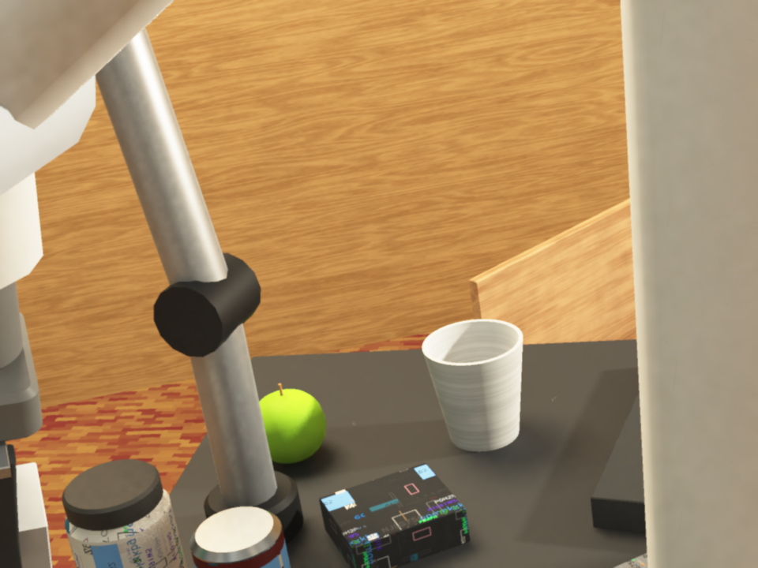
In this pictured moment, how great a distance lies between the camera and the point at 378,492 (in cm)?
96.0

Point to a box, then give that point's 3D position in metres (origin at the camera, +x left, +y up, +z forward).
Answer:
(395,519), at (-0.011, -0.165, 0.925)

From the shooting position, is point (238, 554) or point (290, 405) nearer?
point (238, 554)

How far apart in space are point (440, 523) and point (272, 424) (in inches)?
7.30

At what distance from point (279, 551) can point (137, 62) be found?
0.323 meters

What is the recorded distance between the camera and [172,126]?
0.864m

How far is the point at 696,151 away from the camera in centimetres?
42.9

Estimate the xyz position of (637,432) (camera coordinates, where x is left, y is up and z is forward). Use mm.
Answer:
(-194, -112, 989)

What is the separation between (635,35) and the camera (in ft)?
1.417

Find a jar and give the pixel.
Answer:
(121,518)

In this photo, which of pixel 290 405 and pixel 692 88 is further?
pixel 290 405

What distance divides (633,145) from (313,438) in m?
0.638

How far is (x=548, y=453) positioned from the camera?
1.030 meters

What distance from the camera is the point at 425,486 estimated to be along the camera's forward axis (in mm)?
959

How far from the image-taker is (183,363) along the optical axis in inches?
125.80

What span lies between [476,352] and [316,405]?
5.43 inches

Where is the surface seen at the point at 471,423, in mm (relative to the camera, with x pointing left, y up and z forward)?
(-73, -109, 1034)

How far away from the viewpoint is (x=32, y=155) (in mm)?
510

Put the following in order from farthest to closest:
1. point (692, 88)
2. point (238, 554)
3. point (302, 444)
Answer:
point (302, 444) > point (238, 554) > point (692, 88)
